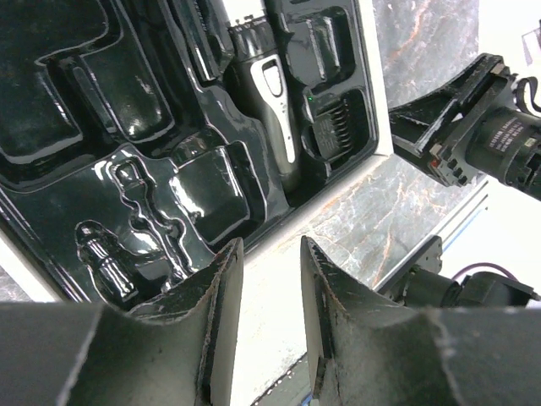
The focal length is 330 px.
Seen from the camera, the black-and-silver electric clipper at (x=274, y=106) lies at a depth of 22.0 cm.
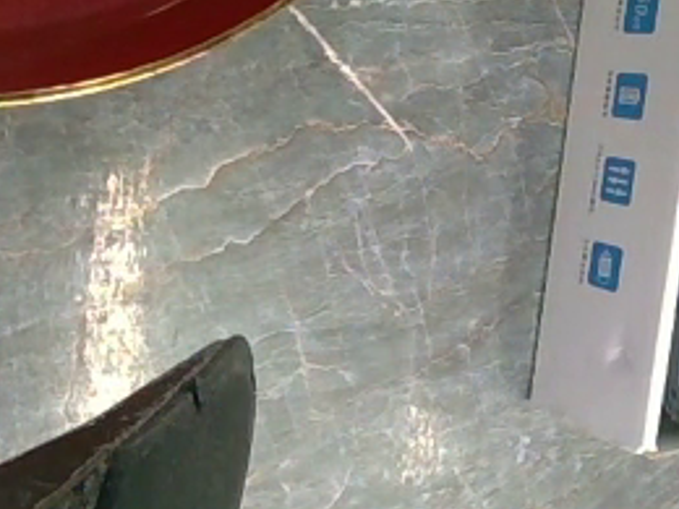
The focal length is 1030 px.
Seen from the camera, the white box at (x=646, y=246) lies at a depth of 32.9 cm.
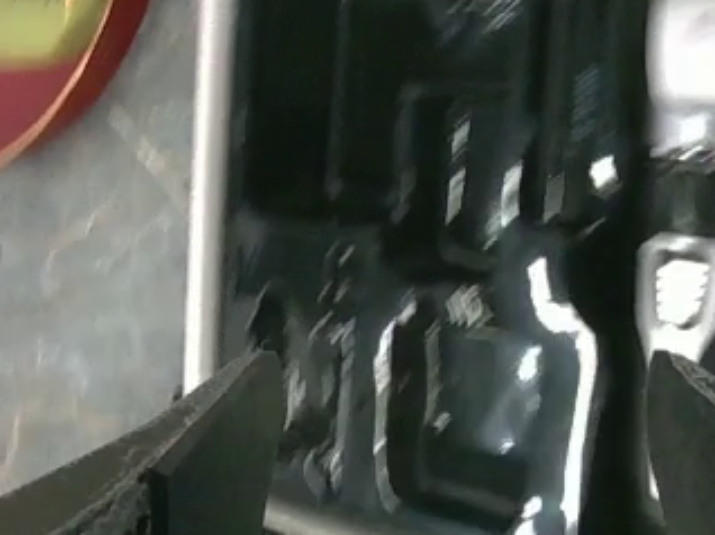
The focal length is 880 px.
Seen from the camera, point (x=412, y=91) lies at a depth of 29.3 cm.
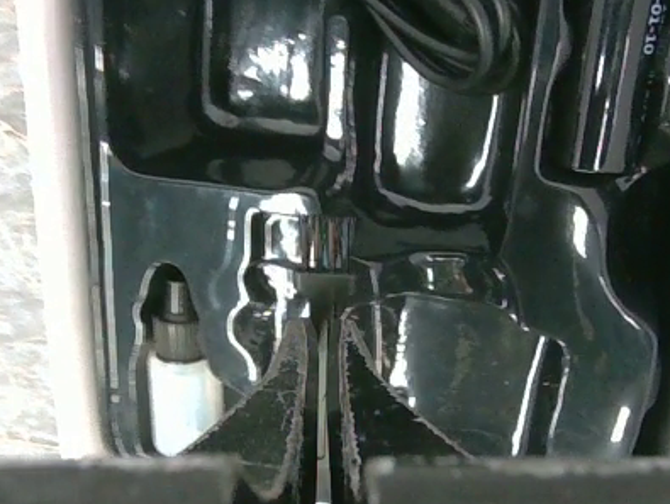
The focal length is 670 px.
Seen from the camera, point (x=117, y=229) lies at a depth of 17.3 cm.
